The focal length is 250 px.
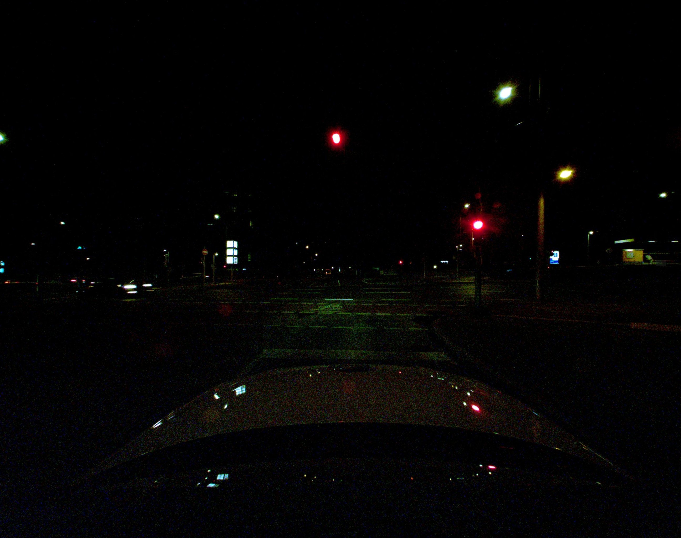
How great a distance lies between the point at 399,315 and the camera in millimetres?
8704

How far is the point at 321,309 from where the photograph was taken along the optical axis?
10.00 m

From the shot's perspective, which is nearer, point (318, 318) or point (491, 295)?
point (318, 318)

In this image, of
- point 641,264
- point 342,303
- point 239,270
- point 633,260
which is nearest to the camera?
point 342,303

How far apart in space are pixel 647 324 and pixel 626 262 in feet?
126

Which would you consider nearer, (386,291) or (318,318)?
(318,318)

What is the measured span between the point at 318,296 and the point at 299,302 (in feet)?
8.85

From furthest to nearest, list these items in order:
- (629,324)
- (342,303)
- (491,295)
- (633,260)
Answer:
(633,260) > (491,295) > (342,303) > (629,324)

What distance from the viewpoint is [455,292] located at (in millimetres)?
16491

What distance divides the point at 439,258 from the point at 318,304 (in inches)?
2214

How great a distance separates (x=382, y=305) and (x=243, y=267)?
55.4 metres

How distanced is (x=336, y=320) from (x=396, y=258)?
4483 cm

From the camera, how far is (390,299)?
13451 mm

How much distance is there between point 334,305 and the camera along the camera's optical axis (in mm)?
11260

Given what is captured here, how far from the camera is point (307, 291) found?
18451mm

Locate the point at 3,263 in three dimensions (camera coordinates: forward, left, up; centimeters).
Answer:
(5521, 7417, 83)

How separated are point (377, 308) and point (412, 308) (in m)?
1.39

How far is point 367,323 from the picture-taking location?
7.37m

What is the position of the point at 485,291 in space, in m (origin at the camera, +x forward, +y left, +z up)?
(16.34, -8.99, -1.53)

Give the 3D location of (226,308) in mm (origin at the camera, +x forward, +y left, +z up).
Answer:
(10441, 4870, -1638)

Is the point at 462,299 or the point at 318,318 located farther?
the point at 462,299

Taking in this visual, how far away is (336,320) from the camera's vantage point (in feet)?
25.5

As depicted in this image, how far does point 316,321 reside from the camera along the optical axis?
777 cm
